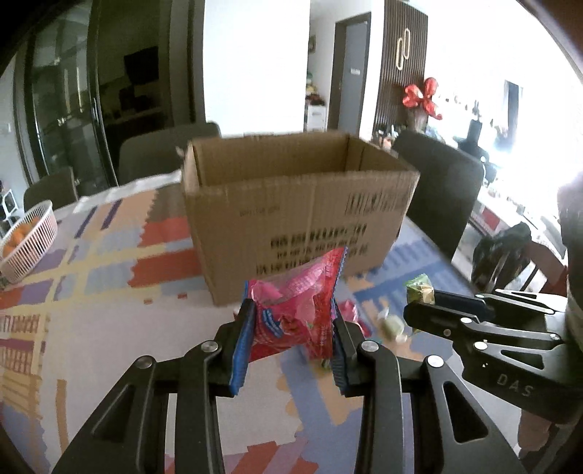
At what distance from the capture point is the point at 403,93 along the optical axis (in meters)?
1.855

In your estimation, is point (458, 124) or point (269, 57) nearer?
point (269, 57)

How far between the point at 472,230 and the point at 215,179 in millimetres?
2320

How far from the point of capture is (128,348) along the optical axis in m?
0.190

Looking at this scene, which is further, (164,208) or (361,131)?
(361,131)

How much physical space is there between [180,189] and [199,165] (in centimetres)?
24.7

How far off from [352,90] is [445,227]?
3097mm

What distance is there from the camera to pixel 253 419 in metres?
0.156

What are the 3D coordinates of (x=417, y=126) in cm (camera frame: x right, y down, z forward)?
(152.0, -143.0, 203.9)

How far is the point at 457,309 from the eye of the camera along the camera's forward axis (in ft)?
0.396

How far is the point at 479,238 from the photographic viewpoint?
151.4cm

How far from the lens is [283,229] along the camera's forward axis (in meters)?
0.193

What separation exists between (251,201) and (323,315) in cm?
10.0

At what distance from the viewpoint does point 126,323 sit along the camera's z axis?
213 millimetres

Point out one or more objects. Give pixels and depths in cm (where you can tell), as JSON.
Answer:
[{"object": "pink snack packet", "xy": [297, 314]}, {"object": "open cardboard box", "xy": [292, 211], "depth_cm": 18.2}, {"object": "green packet", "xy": [421, 287], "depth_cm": 13.5}, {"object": "pale green wrapped candy", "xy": [393, 325], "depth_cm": 22.4}]

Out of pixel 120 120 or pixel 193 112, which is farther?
pixel 120 120

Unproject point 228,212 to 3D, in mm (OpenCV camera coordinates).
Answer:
(-46, -27, 164)

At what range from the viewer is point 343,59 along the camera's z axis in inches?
94.22
